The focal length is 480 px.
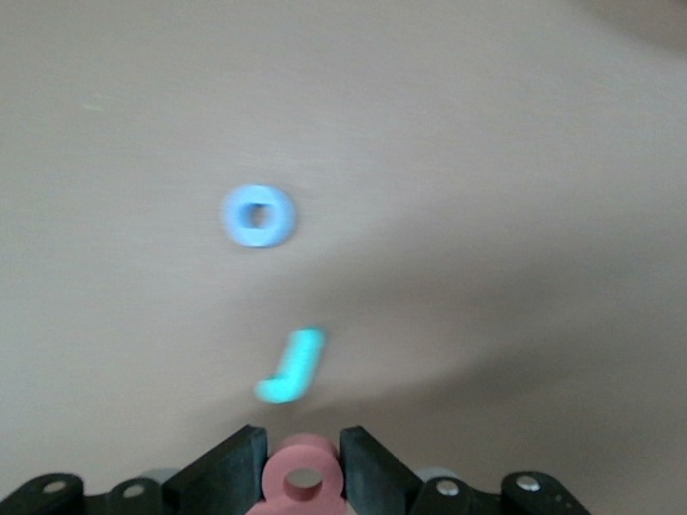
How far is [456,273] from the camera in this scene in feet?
0.650

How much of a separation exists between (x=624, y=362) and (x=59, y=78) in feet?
0.871

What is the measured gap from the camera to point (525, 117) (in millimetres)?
195

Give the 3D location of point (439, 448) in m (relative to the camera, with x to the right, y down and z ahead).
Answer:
(0.040, 0.081, 0.201)

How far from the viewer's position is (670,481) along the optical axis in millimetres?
198

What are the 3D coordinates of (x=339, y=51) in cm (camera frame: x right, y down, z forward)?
(-0.2, -8.5, 19.7)

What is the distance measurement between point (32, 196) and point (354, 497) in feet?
0.598

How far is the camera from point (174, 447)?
20.5 cm

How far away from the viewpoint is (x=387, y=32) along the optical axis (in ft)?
0.642

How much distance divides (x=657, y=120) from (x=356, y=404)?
6.62 inches

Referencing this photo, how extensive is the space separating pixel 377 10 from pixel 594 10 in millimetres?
87

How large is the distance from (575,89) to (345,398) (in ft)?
0.517

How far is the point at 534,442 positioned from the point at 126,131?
21.6 centimetres

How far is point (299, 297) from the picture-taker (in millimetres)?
201

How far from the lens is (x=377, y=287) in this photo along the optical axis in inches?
7.85

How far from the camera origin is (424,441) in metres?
0.201

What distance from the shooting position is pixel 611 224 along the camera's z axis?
195 millimetres

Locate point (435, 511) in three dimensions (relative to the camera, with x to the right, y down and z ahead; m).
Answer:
(0.019, 0.054, 0.100)
